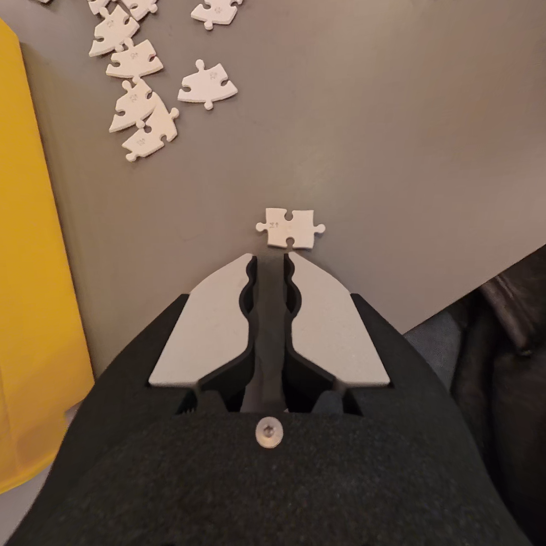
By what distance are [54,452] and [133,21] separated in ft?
0.884

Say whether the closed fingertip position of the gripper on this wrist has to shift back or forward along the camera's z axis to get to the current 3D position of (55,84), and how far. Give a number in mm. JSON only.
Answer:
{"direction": "forward", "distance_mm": 23}

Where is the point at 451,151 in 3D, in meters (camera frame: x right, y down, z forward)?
(0.113, -0.077, 0.144)

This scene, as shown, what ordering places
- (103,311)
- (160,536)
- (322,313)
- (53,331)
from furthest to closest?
(103,311)
(53,331)
(322,313)
(160,536)

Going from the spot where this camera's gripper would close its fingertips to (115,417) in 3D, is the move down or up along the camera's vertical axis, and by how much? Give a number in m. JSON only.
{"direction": "down", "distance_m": 0.044}

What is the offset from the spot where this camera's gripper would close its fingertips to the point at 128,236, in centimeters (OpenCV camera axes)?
(-9.6, -1.5, 1.1)

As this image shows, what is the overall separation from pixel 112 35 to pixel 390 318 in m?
0.272

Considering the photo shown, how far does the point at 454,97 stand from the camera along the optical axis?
147mm

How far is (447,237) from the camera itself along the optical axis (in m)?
0.141

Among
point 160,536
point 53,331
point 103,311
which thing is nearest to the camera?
point 160,536

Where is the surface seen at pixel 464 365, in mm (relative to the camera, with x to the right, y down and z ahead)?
(153, 74, 182)

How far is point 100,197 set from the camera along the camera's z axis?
0.157 metres

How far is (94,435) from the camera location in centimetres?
5.2

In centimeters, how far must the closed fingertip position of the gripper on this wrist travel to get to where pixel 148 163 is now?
10.7

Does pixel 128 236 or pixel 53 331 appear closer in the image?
pixel 53 331

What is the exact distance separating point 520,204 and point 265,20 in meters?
0.206

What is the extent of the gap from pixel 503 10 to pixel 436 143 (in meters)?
0.099

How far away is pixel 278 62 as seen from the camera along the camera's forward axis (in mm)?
156

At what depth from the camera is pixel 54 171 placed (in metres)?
0.161

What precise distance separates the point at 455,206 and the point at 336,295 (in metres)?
0.111

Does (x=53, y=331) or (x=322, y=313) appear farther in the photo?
(x=53, y=331)

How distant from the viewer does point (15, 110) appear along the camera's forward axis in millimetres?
146

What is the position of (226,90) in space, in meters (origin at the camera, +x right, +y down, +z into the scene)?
(-0.031, -0.123, 0.154)

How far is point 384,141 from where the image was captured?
14.8cm

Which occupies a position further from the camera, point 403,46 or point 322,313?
point 403,46

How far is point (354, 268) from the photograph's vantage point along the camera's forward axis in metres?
0.143

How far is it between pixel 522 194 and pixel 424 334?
0.377ft
